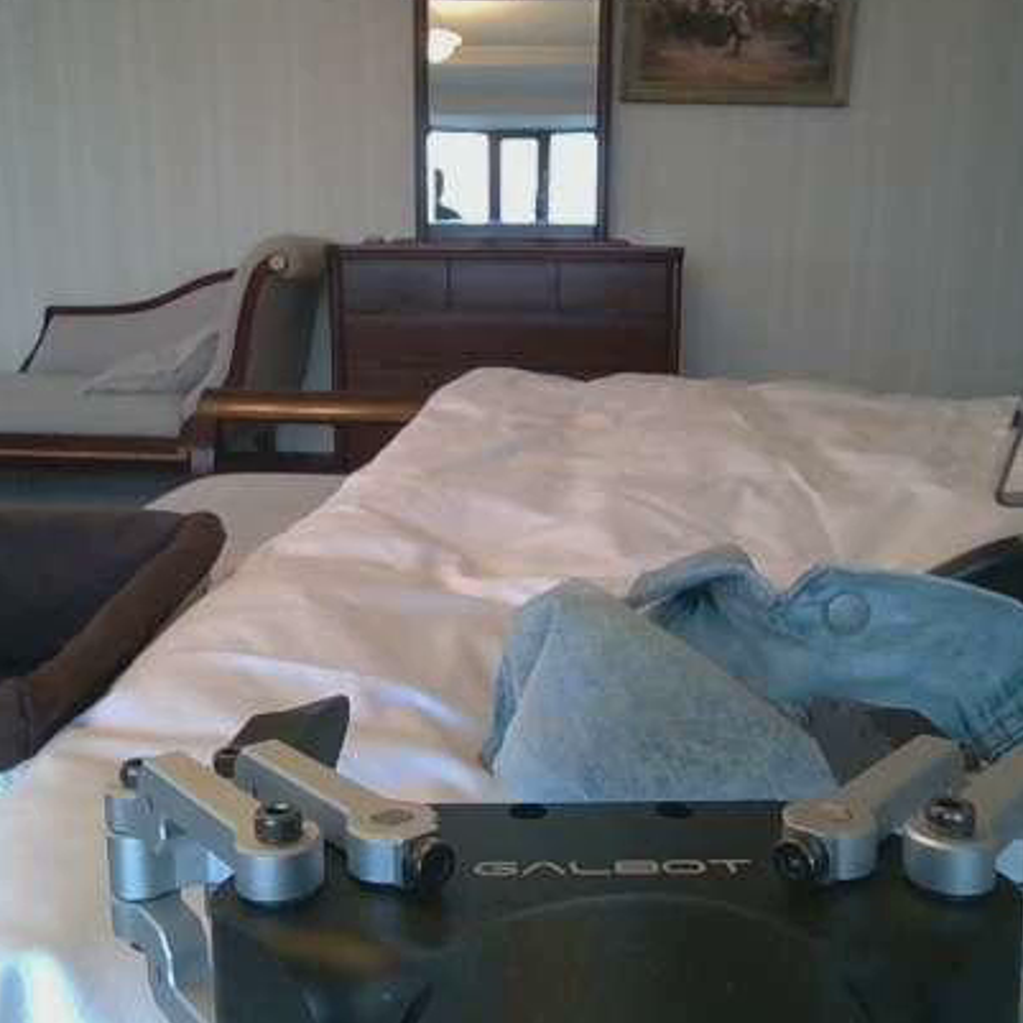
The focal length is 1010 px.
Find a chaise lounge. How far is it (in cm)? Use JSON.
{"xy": [248, 317], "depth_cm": 305.0}
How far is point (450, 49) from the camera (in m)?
3.50
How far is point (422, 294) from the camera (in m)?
3.27
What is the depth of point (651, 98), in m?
3.54
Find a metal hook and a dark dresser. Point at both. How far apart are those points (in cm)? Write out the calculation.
Metal hook: at (1001, 496), depth ≈ 91.8 cm
Dark dresser: at (424, 312), depth ≈ 327.8 cm
Offset across the image ≈ 95.4 cm
Depth offset = 327.8 - 91.8 = 236.0 cm
Distance = sqrt(offset across the image^2 + depth offset^2) = sqrt(95.4^2 + 236.0^2) = 254.6 cm
